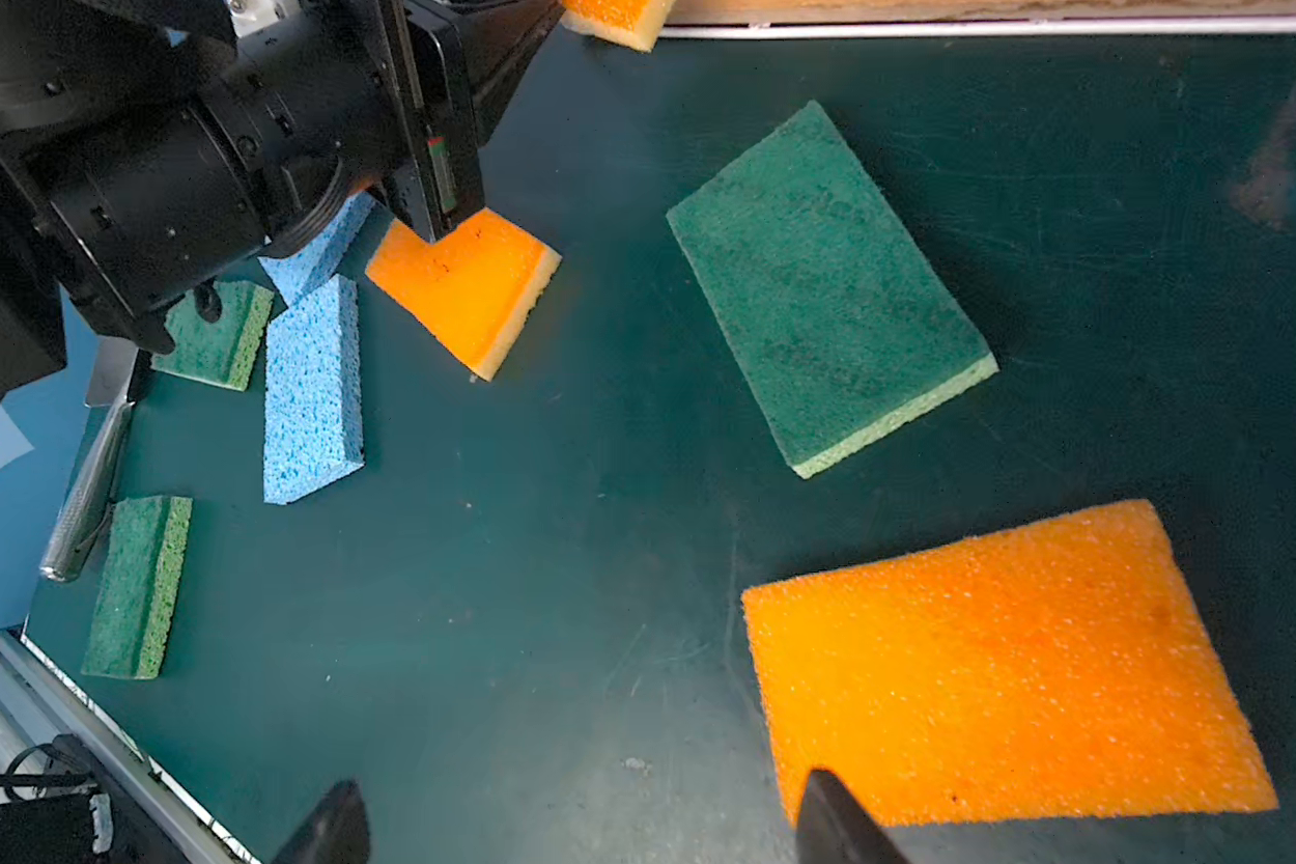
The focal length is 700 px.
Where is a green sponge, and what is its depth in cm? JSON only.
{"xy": [855, 341], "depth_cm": 23.7}
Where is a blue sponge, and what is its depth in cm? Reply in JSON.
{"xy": [309, 341], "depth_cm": 44.4}
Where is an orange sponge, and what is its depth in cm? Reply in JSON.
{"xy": [1001, 678], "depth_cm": 19.3}
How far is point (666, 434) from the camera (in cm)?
29.4
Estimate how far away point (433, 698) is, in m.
0.335
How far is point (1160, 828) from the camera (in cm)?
18.2
